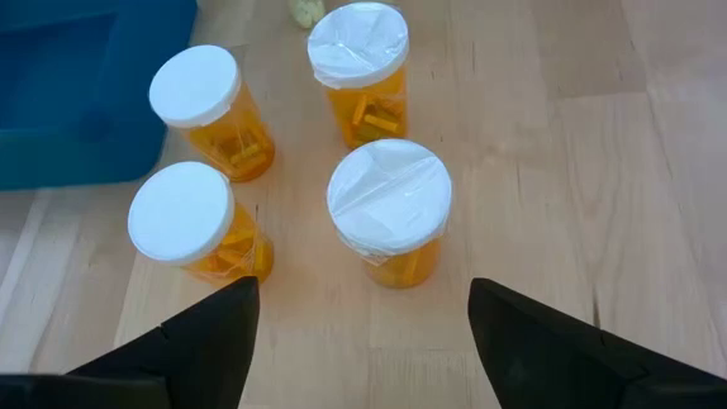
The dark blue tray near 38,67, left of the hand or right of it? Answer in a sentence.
That's left.
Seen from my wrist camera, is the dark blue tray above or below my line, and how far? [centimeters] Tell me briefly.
Should be 6.9 cm up.
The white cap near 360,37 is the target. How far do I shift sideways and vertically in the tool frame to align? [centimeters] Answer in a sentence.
It's 0.5 cm right and 7.5 cm up.
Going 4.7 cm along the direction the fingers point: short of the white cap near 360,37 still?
yes
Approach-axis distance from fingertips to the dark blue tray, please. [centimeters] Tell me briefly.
Close to 27.1 cm.
